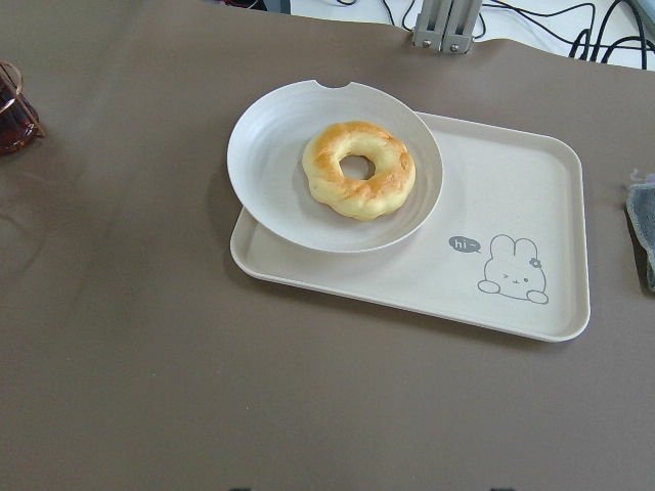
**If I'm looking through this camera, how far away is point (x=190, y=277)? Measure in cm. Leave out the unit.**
40.5

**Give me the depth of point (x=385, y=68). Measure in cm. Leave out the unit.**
54.1

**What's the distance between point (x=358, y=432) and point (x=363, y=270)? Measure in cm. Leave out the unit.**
13.2

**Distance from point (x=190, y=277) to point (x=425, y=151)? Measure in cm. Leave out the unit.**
24.6

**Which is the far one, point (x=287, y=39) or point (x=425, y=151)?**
point (x=287, y=39)

